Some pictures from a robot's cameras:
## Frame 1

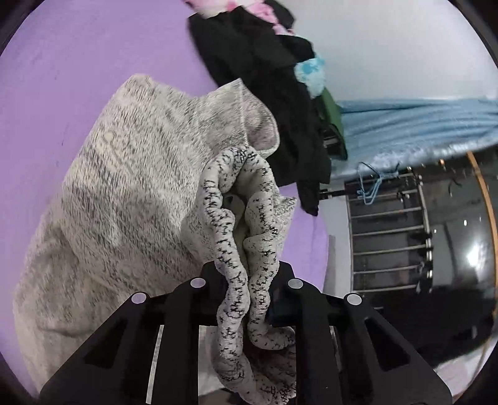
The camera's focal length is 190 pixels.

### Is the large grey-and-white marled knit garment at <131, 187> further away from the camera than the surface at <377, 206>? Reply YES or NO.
NO

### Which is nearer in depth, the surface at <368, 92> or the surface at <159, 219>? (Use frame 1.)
surface at <159, 219>

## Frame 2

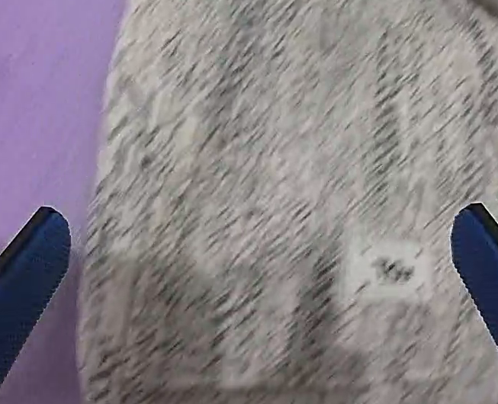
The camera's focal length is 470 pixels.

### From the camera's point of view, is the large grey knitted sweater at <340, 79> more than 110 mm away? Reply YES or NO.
YES

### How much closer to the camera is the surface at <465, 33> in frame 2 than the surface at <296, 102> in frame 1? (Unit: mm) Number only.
226

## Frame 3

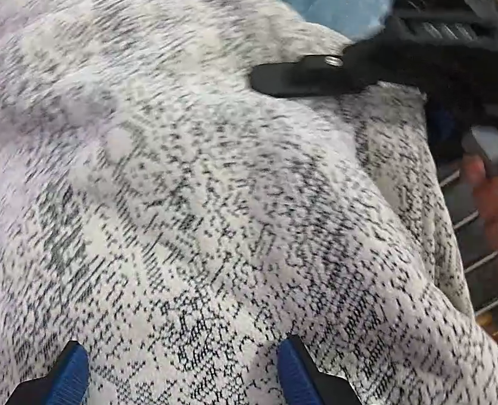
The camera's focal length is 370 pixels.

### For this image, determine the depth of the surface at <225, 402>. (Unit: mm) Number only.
97

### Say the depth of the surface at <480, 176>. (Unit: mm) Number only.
202

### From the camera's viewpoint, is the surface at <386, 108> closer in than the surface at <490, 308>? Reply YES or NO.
YES

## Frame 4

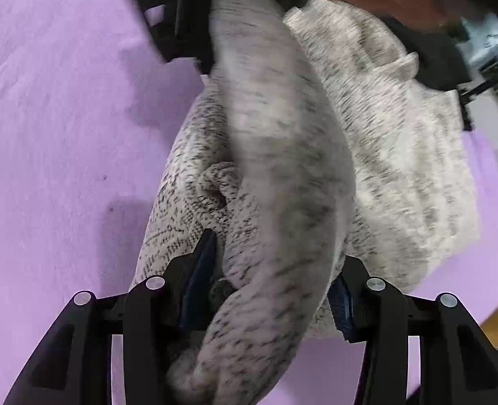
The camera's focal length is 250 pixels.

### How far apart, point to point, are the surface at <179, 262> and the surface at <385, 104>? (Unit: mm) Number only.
222

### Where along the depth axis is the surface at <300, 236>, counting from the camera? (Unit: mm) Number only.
76

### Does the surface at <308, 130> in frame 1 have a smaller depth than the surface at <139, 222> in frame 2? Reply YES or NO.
NO

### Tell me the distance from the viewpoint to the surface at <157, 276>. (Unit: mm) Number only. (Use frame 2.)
164

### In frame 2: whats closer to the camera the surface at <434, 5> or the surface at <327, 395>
surface at <327, 395>

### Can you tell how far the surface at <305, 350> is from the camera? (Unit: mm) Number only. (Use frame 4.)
235

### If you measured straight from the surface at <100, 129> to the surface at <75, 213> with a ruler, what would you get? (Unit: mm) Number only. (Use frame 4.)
87

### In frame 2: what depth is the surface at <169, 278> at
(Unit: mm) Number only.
165

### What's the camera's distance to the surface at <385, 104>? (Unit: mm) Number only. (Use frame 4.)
203

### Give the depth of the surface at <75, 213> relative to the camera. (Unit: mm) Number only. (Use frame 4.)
192

